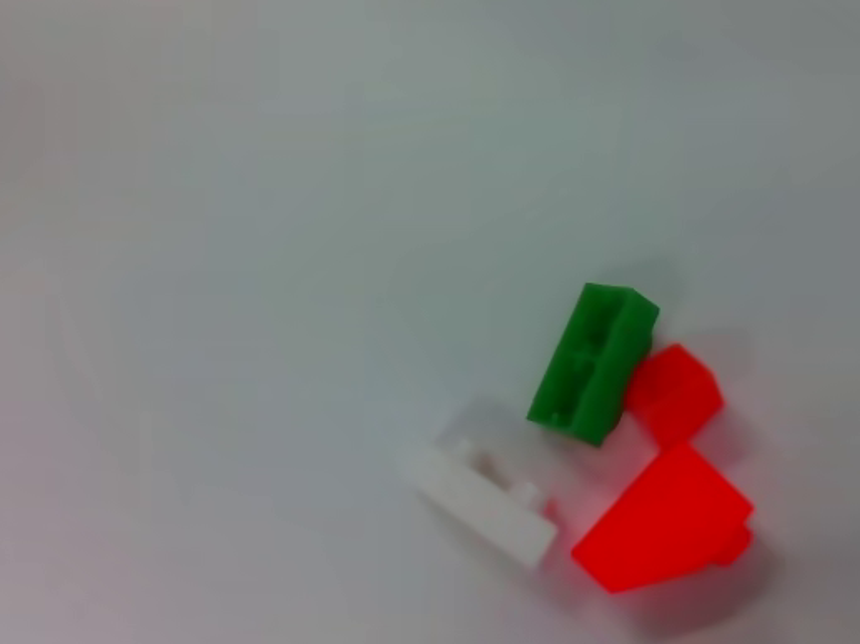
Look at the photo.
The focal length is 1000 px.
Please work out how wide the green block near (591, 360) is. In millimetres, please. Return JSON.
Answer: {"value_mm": 16}
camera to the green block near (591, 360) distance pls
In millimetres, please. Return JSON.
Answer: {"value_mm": 204}
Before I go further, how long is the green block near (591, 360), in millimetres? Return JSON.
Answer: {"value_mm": 32}
